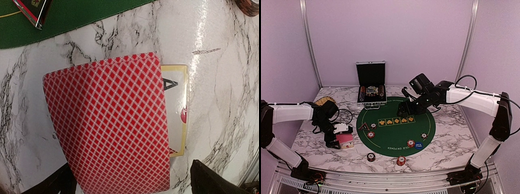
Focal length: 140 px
Prompt: I want to know how far the green mat at (73, 16) is from the spot at (240, 174). (in millimeters)
Response: Close to 258 mm.

Prompt: what is distance of the marble bench at (218, 80) to the camera
(in millimeters)
Response: Somewhere near 100 mm.

Prompt: Give the depth of the red-backed cards at (109, 121) relative to the camera. (in millimeters)
Response: Close to 68 mm.

Prompt: In this picture, how far from the camera is the green mat at (73, 16) in millimeters?
Response: About 87 mm from the camera.

Prompt: depth from camera for the ace at (176, 109)
(in millimeters)
Response: Roughly 83 mm.

Prompt: quick q: the spot at (202, 175) under 38 mm from the cam? (yes/no)
Response: no

Prompt: Looking at this photo, would you say the spot at (147, 179) is nearer to the camera than the spot at (194, 66)? (yes/no)
Response: yes

